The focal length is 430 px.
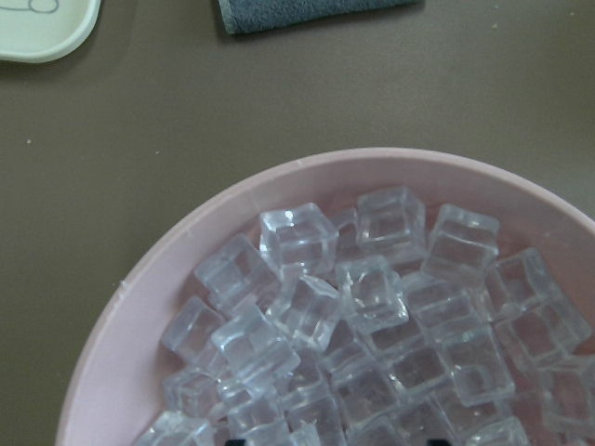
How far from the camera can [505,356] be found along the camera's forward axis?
170 millimetres

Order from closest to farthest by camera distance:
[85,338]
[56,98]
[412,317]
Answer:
1. [412,317]
2. [85,338]
3. [56,98]

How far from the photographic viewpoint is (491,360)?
16.8 centimetres

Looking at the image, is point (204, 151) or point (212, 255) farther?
point (204, 151)

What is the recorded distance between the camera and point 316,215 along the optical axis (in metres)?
0.164

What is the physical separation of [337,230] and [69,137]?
0.575 ft

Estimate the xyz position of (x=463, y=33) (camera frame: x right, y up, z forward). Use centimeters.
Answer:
(9.7, 11.1, 25.3)

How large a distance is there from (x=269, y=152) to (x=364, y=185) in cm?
10.0

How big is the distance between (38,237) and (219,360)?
14.0 centimetres

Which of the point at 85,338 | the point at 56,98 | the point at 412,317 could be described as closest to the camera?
the point at 412,317

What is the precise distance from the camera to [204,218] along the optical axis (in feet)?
0.461

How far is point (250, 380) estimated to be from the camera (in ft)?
0.552

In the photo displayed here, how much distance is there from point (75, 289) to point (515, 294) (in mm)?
215

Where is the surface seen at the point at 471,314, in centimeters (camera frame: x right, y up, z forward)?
(6.9, -3.7, 17.2)

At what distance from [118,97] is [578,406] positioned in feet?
0.876

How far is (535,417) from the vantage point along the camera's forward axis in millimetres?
162

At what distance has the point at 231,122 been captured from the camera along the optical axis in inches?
9.70

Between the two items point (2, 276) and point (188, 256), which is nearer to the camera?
point (188, 256)

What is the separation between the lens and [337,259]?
0.553 feet

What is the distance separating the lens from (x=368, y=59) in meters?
0.251

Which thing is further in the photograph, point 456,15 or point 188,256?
point 456,15

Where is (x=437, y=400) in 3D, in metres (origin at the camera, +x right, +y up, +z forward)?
(0.056, -0.072, 0.172)
